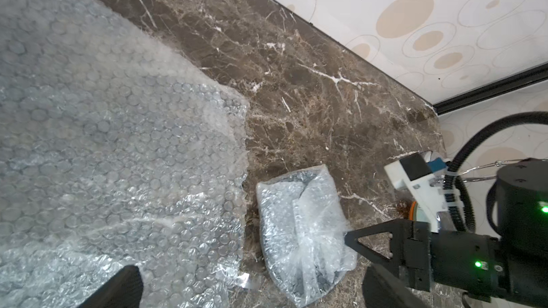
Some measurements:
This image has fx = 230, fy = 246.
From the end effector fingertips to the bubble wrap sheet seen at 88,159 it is 0.188 metres.
